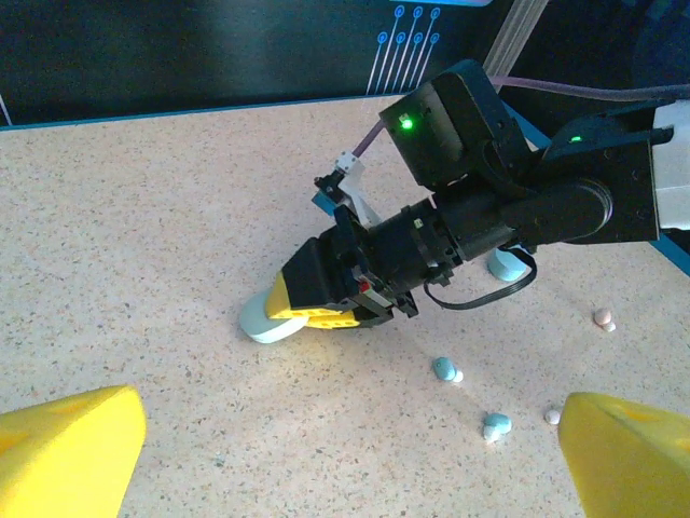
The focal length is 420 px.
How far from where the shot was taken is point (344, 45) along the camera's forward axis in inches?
24.78

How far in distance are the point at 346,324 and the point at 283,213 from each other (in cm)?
17.8

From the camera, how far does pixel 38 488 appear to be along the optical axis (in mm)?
64

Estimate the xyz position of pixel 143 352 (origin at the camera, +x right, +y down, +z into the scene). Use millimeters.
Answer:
(-161, 75, 334)

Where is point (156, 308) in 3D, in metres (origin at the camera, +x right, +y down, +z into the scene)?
(-0.162, 0.043, 0.361)

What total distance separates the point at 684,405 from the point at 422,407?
29.1 cm

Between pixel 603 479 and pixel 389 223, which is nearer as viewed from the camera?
pixel 603 479

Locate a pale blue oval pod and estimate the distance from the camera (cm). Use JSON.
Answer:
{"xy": [505, 266], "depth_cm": 47.1}

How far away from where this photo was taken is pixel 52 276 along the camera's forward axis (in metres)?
0.357

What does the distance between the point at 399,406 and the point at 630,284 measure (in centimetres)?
37.9

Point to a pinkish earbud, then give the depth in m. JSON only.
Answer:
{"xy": [604, 318], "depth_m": 0.467}

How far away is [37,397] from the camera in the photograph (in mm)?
295

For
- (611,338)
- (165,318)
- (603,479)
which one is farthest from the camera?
(611,338)

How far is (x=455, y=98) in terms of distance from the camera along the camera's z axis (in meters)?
0.253

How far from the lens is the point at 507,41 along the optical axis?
30.01 inches

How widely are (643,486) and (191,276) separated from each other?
0.376 m

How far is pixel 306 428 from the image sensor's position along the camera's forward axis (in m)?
0.325

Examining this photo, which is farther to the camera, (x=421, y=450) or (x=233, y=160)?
(x=233, y=160)

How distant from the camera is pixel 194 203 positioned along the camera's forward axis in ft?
1.476

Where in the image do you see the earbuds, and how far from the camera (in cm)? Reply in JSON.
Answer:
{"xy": [443, 370], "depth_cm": 37.6}
